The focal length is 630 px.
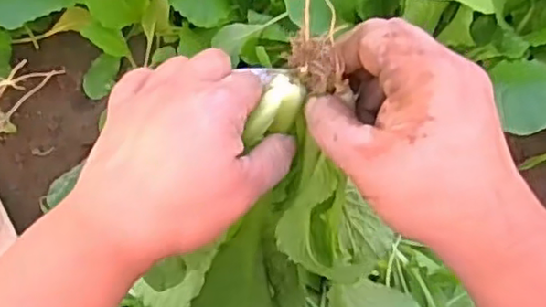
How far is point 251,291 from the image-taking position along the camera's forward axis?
0.393 meters

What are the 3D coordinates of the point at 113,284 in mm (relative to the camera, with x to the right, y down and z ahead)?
(-68, 56, 260)

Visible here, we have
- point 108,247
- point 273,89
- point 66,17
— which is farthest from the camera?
point 66,17

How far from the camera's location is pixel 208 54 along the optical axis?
32.2 cm

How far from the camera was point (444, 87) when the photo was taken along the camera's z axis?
27.1 cm

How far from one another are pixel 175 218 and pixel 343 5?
57.4cm

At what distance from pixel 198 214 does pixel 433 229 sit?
0.331ft

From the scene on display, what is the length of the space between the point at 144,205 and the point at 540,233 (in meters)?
0.164

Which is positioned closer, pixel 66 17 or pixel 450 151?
pixel 450 151

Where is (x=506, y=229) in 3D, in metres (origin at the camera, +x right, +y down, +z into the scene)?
(0.095, 0.032, 0.269)

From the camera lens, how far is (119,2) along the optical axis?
0.755 m

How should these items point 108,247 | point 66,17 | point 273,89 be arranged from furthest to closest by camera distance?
point 66,17 > point 273,89 > point 108,247

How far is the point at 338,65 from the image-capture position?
30.9cm

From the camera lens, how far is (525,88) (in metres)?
0.704

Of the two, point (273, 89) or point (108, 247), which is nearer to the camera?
point (108, 247)

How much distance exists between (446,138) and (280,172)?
0.081 metres

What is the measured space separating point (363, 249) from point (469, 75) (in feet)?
0.500

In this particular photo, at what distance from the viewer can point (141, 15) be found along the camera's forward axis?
79.5cm

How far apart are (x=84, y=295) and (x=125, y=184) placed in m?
0.050

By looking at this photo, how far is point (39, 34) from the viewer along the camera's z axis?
33.24 inches

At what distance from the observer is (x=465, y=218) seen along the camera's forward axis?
0.270 metres

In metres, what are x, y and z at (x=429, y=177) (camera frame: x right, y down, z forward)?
(0.064, 0.010, 0.269)
